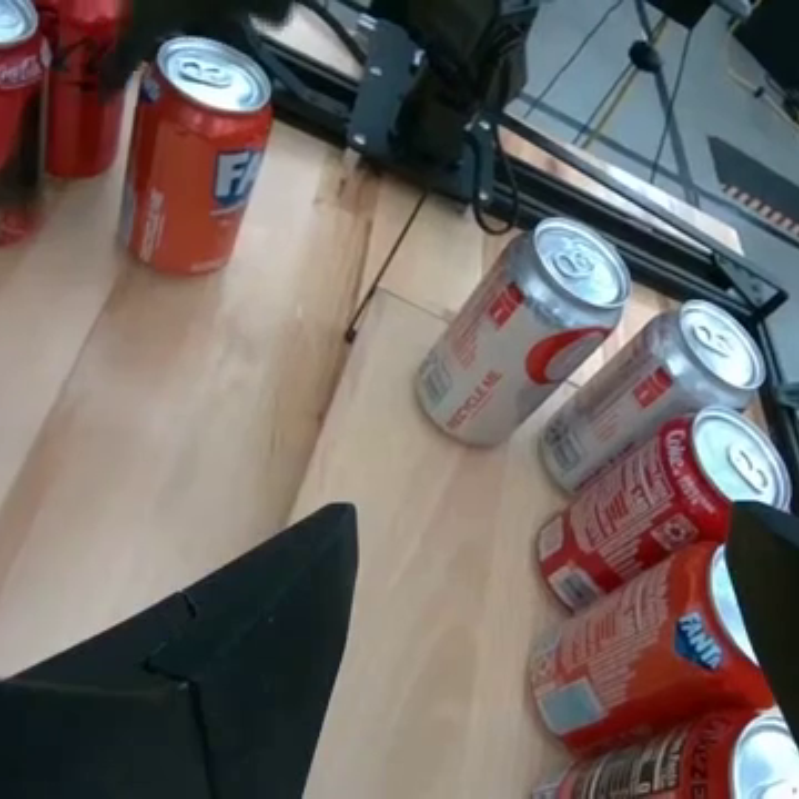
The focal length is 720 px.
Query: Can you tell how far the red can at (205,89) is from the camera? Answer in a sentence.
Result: From the viewpoint of this photo, the red can at (205,89) is 34.6 centimetres away.
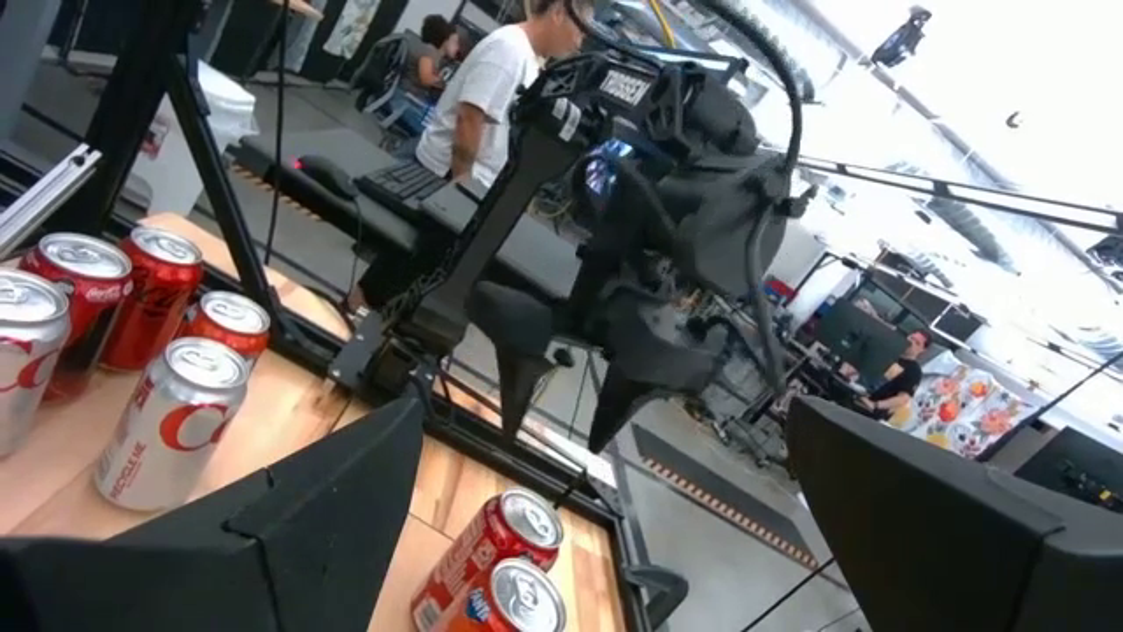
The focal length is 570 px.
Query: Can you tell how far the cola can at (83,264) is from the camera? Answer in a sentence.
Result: From the viewpoint of this photo, the cola can at (83,264) is 40.3 centimetres away.
